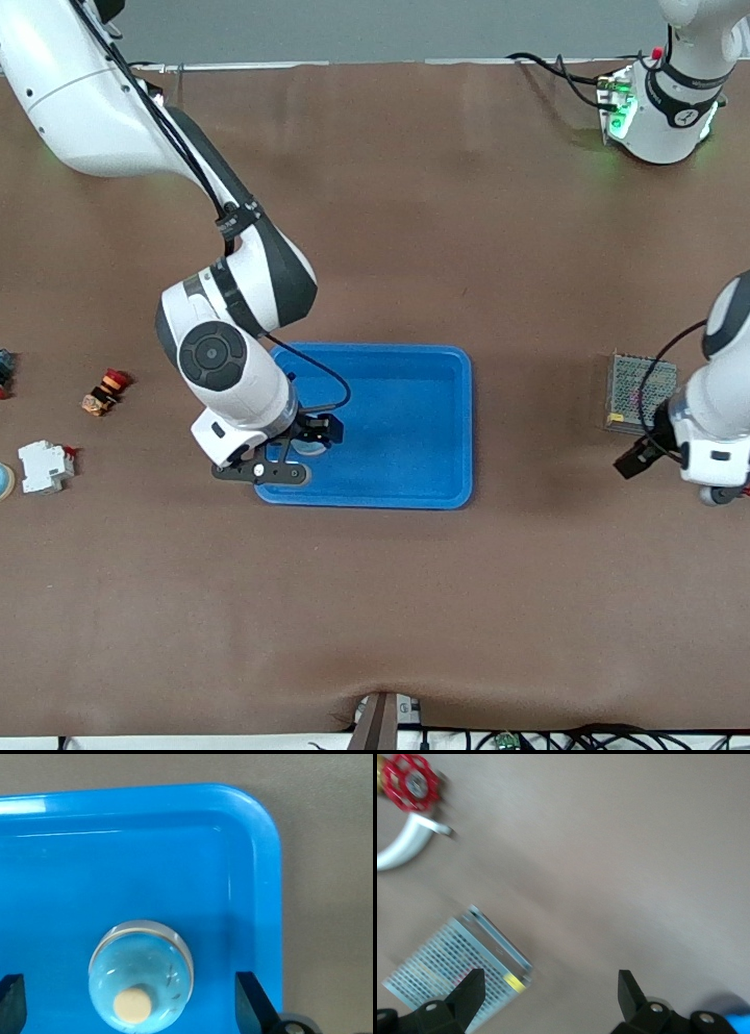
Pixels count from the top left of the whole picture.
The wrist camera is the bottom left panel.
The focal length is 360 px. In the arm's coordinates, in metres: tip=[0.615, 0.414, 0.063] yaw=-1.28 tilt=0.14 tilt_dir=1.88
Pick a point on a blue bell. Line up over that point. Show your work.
Blue bell: pixel (140, 975)
Going straight down, the gripper lands at: (140, 952)
Gap right in the image ~ 0.000 m
Gap up in the image ~ -0.010 m
Image right, in the arm's axes = (cos(yaw), sin(yaw)) = (cos(-1.28), sin(-1.28)) = (0.287, -0.958)
Image up, in the arm's axes = (-sin(yaw), cos(yaw)) = (0.958, 0.287)
Move = gap right * image right + gap up * image up = 0.000 * (0.287, -0.958) + (-0.010) * (0.958, 0.287) = (-0.010, -0.003) m
New position = tip + move = (0.615, 0.414) + (-0.010, -0.003) = (0.605, 0.411) m
Length of the move = sqrt((-0.010)**2 + (-0.003)**2) = 0.010 m
Lined up already (within 0.02 m)? 0.010 < 0.02, so yes
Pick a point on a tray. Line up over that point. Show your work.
Tray: pixel (262, 866)
Going straight down, the gripper lands at: (140, 952)
Gap right in the image ~ 0.063 m
Gap up in the image ~ 0.047 m
Image right, in the arm's axes = (cos(yaw), sin(yaw)) = (cos(-1.28), sin(-1.28)) = (0.287, -0.958)
Image up, in the arm's axes = (-sin(yaw), cos(yaw)) = (0.958, 0.287)
Move = gap right * image right + gap up * image up = 0.063 * (0.287, -0.958) + 0.047 * (0.958, 0.287) = (0.063, -0.047) m
New position = tip + move = (0.615, 0.414) + (0.063, -0.047) = (0.678, 0.367) m
Length of the move = sqrt(0.063**2 + (-0.047)**2) = 0.079 m
Lined up already (within 0.02 m)? 0.079 >= 0.02, so no
